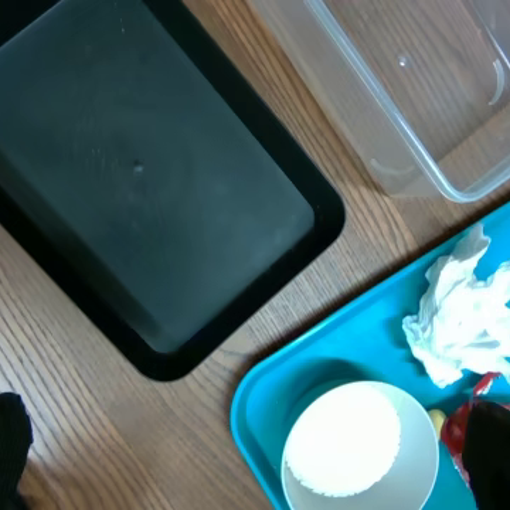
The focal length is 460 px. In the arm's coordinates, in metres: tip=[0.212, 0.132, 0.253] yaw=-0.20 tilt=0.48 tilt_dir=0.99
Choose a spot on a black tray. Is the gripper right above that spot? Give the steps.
Black tray: at (81, 105)
Spot straight below the gripper: (182, 294)
Error right in the image: about -0.075 m
Error up in the image: about 0.139 m
Image right, in the arm's axes = (cos(yaw), sin(yaw)) = (cos(-0.20), sin(-0.20)) = (0.980, -0.199)
Image up, in the arm's axes = (-sin(yaw), cos(yaw)) = (0.199, 0.980)
Move = error right * image right + error up * image up = -0.075 * (0.980, -0.199) + 0.139 * (0.199, 0.980) = (-0.046, 0.151) m
New position = tip + move = (0.212, 0.132) + (-0.046, 0.151) = (0.166, 0.283) m
Length of the move = sqrt((-0.046)^2 + 0.151^2) = 0.158 m
Lined up (within 0.02 m)? 0.158 >= 0.02, so no
